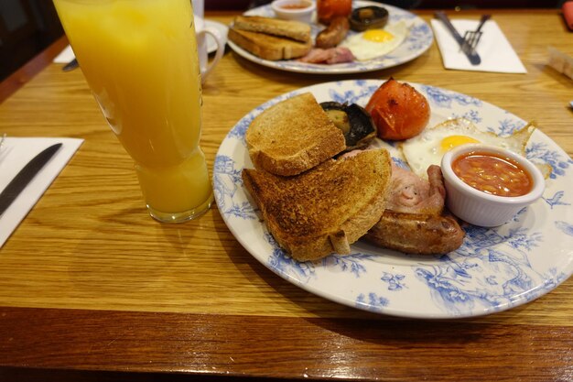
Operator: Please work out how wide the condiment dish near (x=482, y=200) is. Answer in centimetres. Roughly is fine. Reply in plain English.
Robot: Something like 8 centimetres.
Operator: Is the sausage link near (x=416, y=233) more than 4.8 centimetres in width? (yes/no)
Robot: no
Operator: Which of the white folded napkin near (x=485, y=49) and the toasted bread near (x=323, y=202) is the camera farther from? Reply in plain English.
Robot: The white folded napkin, I'd say.
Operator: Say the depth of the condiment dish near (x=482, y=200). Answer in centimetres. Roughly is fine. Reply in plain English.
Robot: Estimated at 36 centimetres.
